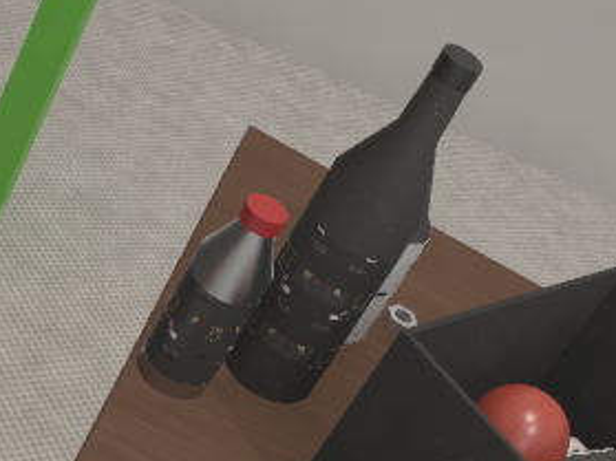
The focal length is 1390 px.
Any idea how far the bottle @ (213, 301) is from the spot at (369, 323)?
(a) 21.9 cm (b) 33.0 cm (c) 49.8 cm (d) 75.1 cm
a
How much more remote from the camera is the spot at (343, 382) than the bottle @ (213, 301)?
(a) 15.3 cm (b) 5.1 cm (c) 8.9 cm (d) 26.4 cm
a
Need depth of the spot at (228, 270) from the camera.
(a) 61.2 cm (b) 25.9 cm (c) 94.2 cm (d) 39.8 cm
c
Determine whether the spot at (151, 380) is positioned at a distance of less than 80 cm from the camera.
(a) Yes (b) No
b
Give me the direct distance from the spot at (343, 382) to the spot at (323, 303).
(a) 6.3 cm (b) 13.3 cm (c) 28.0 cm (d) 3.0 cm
b
